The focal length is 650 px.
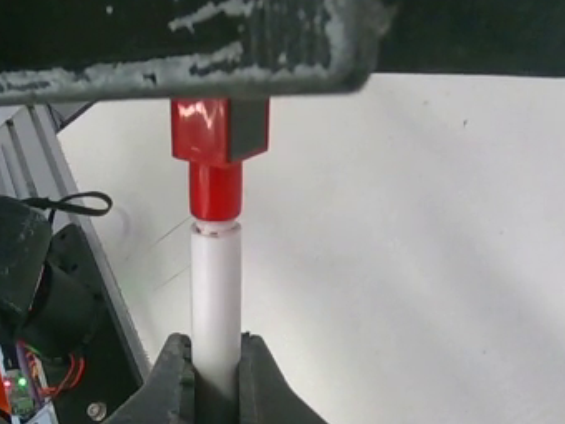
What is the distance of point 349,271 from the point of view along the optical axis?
16.67 inches

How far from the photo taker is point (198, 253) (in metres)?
0.11

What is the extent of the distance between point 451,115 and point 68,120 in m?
0.41

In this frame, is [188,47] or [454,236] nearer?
[188,47]

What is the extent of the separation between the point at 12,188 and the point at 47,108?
101 mm

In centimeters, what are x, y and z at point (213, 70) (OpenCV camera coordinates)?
(-0.7, -1.3, 6.2)

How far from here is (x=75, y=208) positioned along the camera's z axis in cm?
48.1

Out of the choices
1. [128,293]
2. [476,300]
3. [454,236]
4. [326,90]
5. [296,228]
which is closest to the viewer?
[326,90]

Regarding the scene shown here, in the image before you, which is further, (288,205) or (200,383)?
(288,205)

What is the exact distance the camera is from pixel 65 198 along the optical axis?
54.6cm

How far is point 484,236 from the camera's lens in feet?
1.31

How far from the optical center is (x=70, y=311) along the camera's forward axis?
0.45 metres

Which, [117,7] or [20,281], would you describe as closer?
[117,7]

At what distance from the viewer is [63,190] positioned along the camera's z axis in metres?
0.59

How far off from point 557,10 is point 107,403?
1.347 feet

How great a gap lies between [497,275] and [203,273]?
30.5 centimetres

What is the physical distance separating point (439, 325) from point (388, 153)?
135mm

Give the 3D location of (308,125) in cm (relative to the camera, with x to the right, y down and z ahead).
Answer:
(1.8, -6.5, 50.7)

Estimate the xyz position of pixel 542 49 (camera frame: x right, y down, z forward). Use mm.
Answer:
(37, -23, 99)

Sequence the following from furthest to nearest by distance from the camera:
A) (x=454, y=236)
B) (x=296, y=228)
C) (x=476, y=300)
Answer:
(x=296, y=228) → (x=454, y=236) → (x=476, y=300)

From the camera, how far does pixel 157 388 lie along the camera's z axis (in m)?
0.10

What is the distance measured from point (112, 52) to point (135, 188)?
491 mm

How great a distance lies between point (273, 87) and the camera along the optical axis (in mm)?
59
